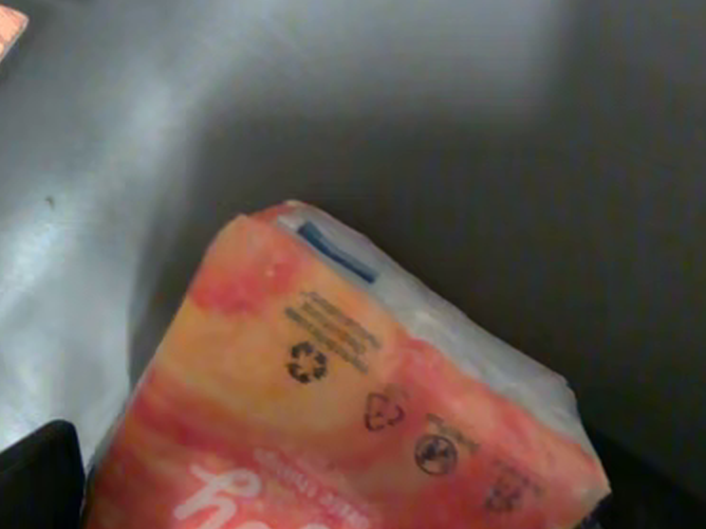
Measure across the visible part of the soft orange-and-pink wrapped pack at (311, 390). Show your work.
True size ~ 5.7 cm
Opposite edges: (135, 390), (570, 390)
Size in the image = 570 - 135 = 435 px
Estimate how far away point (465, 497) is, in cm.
6.8
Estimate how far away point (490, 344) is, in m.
0.082
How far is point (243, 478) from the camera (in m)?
0.072
